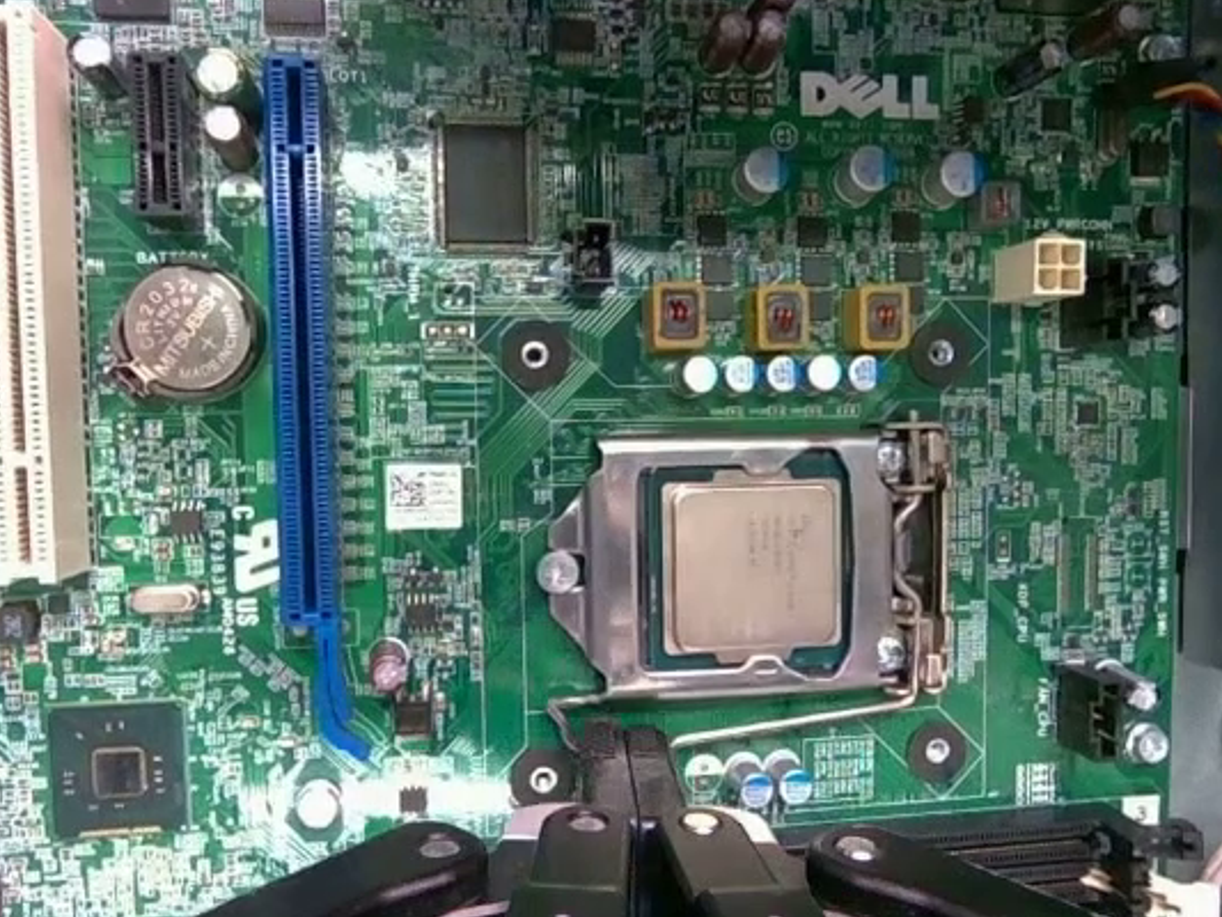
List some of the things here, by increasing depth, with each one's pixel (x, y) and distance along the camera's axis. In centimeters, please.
- silver coin cell battery: [186, 331], 14.7 cm
- silver coin cell battery: [865, 173], 15.8 cm

